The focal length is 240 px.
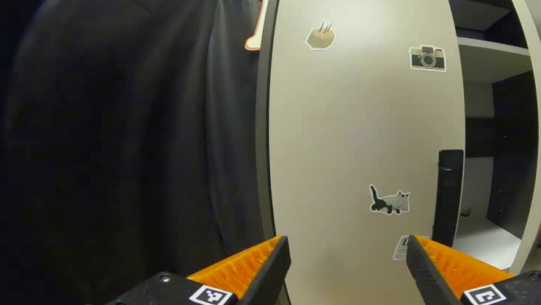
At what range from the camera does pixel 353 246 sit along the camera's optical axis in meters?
0.270

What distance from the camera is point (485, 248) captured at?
29.0cm

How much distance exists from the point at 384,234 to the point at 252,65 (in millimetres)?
676

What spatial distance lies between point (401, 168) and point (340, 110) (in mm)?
106

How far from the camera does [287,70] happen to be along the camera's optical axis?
0.272 metres

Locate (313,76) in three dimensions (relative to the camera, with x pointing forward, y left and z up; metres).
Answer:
(0.262, -0.048, 0.103)

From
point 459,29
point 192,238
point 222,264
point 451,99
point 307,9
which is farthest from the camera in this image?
point 192,238

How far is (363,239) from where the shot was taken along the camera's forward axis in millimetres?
264

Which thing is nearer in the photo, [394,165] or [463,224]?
[394,165]

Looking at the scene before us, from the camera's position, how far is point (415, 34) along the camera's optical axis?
8.29 inches

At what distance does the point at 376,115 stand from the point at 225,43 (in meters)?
0.715

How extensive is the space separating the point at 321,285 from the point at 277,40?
392mm

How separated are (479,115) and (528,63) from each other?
0.765ft

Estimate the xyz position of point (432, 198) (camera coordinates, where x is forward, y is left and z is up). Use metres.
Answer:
(0.227, -0.188, -0.068)

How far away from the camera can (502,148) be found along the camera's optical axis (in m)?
0.353

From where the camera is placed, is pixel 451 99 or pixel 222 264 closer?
pixel 222 264

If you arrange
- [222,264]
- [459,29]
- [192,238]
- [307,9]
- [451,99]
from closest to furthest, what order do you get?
[222,264]
[451,99]
[307,9]
[459,29]
[192,238]

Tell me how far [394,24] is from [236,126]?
60.8 cm

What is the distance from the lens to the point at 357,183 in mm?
258

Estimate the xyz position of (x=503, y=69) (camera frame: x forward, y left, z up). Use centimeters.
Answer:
(25.4, -43.4, 18.5)

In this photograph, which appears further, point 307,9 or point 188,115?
point 188,115

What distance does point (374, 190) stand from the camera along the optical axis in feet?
0.825

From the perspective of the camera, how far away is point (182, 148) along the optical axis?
0.701m
